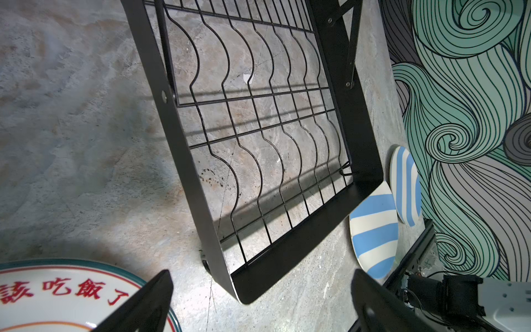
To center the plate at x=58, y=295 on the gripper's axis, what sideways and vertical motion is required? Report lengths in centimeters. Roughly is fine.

It's 14 centimeters to the left and 4 centimeters down.

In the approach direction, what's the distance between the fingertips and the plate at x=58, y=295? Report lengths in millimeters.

Something like 13 millimeters.

